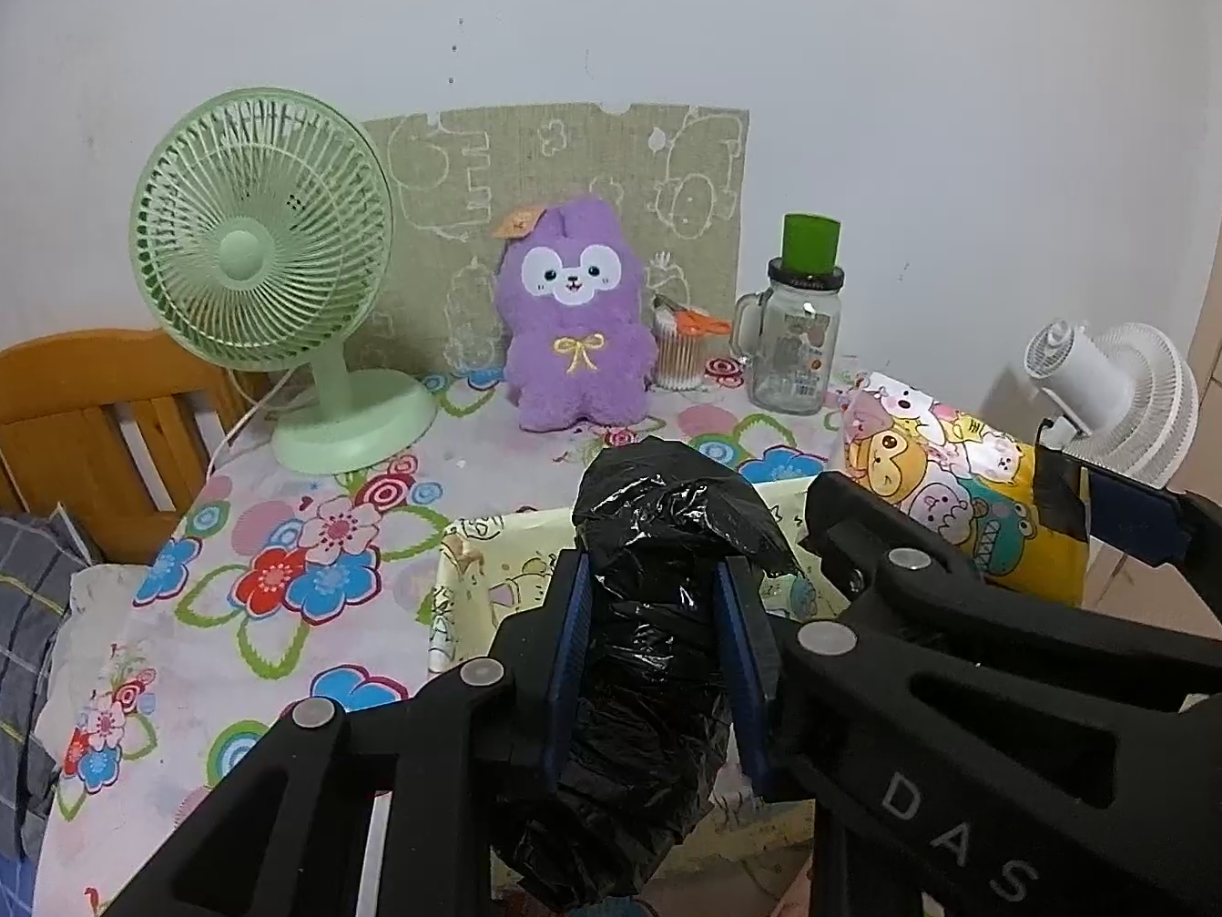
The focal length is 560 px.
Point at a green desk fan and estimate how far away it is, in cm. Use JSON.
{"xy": [265, 243], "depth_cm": 29.0}
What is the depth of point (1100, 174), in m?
0.587
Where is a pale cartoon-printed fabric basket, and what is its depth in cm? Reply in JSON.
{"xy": [465, 571], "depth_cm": 23.7}
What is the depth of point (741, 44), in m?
0.471
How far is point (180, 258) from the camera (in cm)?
27.6
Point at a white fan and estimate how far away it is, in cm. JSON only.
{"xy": [1116, 398], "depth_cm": 54.9}
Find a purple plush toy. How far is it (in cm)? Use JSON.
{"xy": [575, 325], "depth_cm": 47.3}
